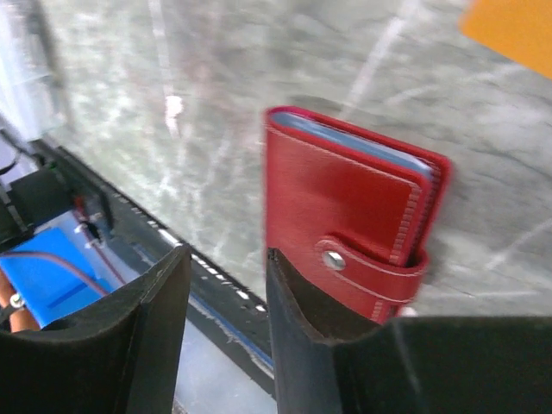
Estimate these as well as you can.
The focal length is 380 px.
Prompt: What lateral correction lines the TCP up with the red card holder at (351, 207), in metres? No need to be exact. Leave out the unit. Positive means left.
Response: -0.05

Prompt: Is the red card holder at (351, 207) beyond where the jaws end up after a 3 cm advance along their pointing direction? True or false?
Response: False.

